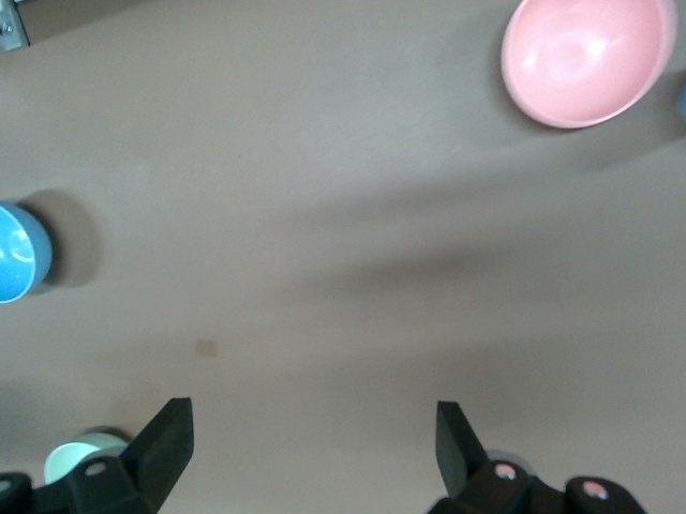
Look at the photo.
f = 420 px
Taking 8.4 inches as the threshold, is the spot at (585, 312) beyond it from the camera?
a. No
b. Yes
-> b
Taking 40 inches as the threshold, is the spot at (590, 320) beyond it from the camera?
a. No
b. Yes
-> a
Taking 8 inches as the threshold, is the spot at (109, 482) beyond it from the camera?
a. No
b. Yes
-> a
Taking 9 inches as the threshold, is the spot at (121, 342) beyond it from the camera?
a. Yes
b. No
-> a
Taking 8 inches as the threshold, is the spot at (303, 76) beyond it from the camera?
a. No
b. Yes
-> b
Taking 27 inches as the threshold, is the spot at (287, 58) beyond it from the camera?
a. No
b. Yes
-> a
